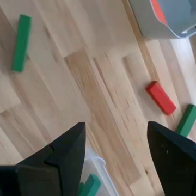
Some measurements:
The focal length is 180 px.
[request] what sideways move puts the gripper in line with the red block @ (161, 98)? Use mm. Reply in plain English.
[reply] With respect to the gripper tips, the lateral displacement of the red block @ (161, 98) is 108 mm right.
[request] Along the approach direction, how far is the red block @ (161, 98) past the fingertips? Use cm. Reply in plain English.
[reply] Depth-wise, along the approach, the red block @ (161, 98) lies in front of the fingers by 23.7 cm.
